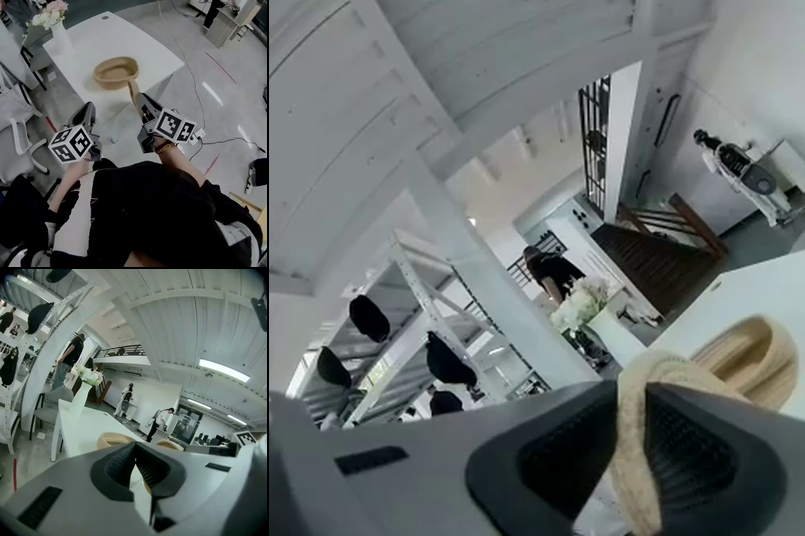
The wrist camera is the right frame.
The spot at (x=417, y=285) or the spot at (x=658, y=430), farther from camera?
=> The spot at (x=417, y=285).
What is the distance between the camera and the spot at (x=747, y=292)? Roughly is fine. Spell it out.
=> Eighteen inches.
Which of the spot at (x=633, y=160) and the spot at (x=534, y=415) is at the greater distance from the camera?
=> The spot at (x=633, y=160).
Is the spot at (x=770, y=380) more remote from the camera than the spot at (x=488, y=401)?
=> No.
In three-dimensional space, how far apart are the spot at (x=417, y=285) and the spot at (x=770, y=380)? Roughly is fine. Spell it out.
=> Fifty inches.
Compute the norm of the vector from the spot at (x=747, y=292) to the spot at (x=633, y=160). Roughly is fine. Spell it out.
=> One hundred sixty-nine inches.
